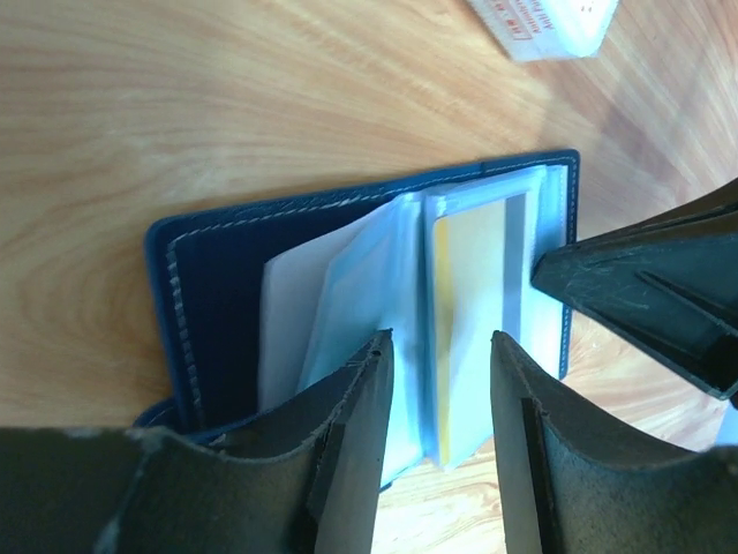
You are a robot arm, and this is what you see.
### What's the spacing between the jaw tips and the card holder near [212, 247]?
approximately 69 millimetres

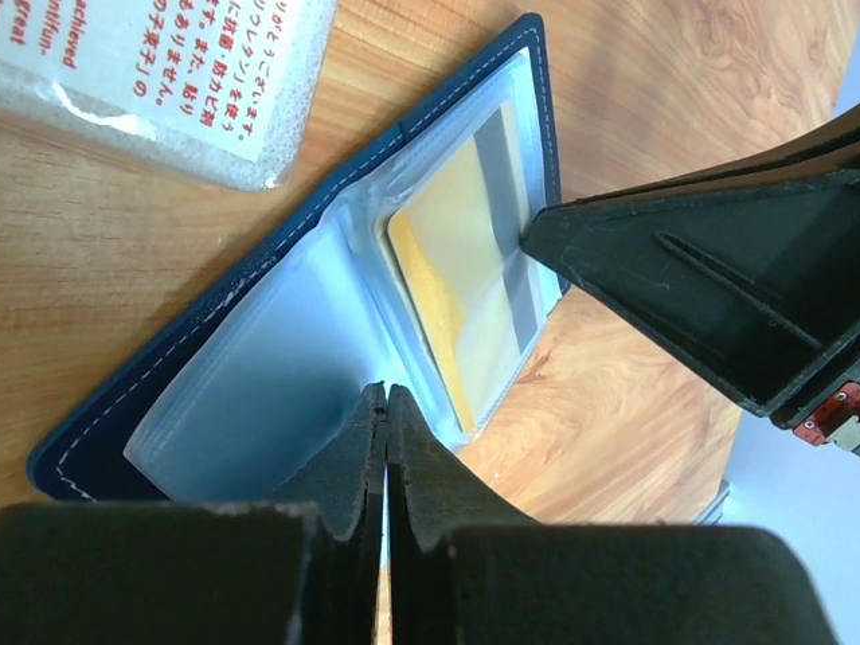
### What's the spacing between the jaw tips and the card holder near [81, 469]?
approximately 72 millimetres

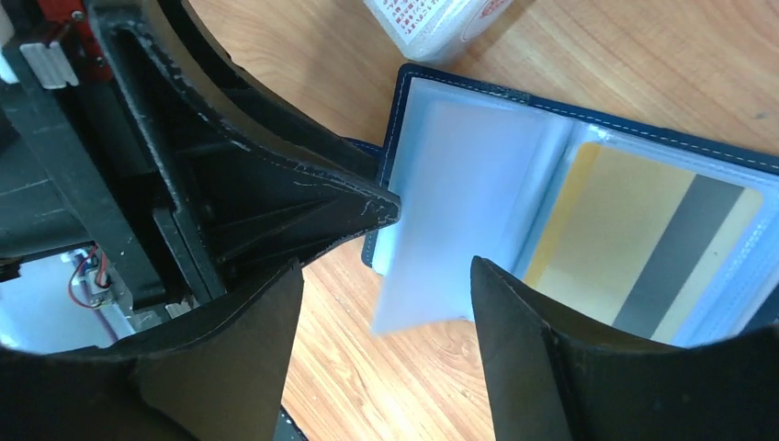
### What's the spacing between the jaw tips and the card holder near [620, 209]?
approximately 96 millimetres

